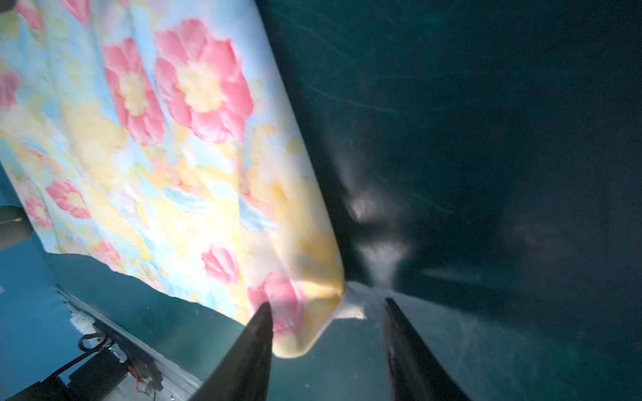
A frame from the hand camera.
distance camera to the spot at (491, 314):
9 cm.
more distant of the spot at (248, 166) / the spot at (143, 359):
The spot at (143, 359).
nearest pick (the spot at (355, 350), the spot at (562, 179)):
The spot at (562, 179).
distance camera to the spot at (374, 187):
9 cm.
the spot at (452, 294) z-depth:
9 cm.
